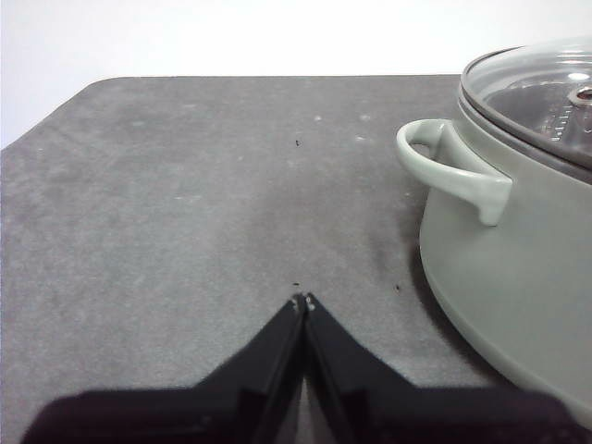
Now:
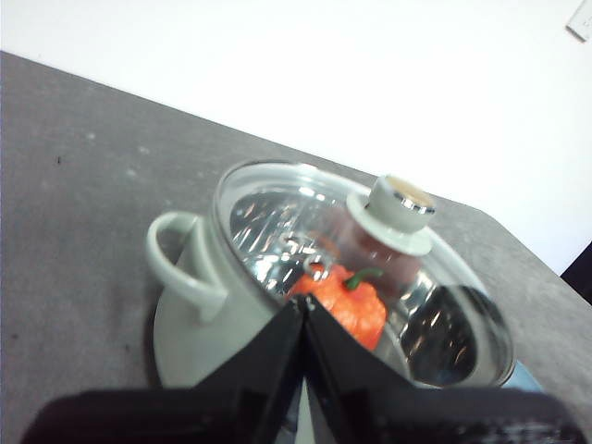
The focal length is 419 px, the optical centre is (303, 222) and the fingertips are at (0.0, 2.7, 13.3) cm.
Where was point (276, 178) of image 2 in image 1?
[535, 69]
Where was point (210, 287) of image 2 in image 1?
[485, 176]
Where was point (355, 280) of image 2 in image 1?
out of view
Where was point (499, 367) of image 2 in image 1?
out of view
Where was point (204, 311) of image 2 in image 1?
[485, 208]
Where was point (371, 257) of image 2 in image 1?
out of view
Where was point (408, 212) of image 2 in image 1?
out of view
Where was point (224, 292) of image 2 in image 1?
[506, 180]
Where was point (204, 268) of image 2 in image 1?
[472, 162]
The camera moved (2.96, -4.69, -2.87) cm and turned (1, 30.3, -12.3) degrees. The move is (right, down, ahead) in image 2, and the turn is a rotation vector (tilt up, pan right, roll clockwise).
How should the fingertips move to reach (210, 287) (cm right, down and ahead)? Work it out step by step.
In image 1: (485, 176)
Lens distortion: small
Corrected for the turn = (485, 176) rotated by (-1, -30.3, 12.3) degrees = (259, 201)
Shift in y = 201 − 287 = -86 px
Pixels from centre = 201 − 222 = -21 px
Depth = (focal length × move down − pixels from centre × move ahead) ÷ shift = (419 × (-4.69) − (-21) × (-2.87)) ÷ (-86) = (-1965.11 − 60.27) ÷ (-86) = -2025.38 ÷ (-86) = 23.6 cm
Right of the camera = (x − centre x) × depth ÷ focal length = (210 − 303) × 23.6 ÷ 419 = -5.2 cm
Down from the camera = (y − centre y) × depth ÷ focal length = (287 − 222) × 23.6 ÷ 419 = 3.7 cm
From the fingertips = (right, down, depth) − fingertips = (-5.2, 3.7, 23.6) − (0.0, 2.7, 13.3) = (-5.2, 1.0, 10.3) cm
Between the fingers? no
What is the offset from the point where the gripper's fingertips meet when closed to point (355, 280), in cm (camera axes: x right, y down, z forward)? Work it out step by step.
In image 1: out of view, so can't triangulate
Depth ≈ 31.0 cm
Right of the camera = (x − centre x) × depth ÷ focal length = (355 − 303) × 31.0 ÷ 419 = 3.8 cm
Down from the camera = (y − centre y) × depth ÷ focal length = (280 − 222) × 31.0 ÷ 419 = 4.3 cm
From the fingertips = (right, down, depth) − fingertips = (3.8, 4.3, 31.0) − (0.0, 2.7, 13.3) = (3.8, 1.6, 17.7) cm
Between the fingers? no
